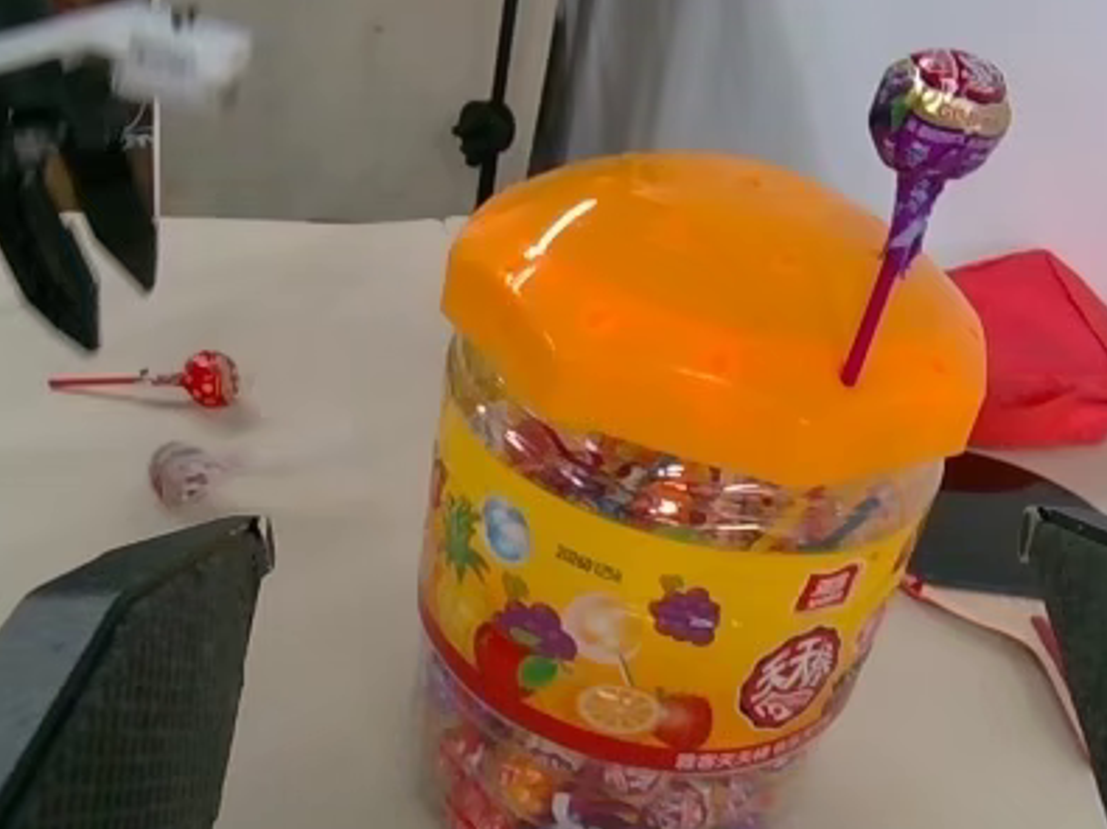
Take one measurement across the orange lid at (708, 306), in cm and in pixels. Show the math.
Physical size ≈ 13.8 cm
Edges: (457, 240), (983, 380)
Size in pixels = √((983 − 457)² + (380 − 240)²) = 544 px
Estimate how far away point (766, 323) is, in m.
0.252
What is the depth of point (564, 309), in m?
0.257
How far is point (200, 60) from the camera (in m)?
0.351
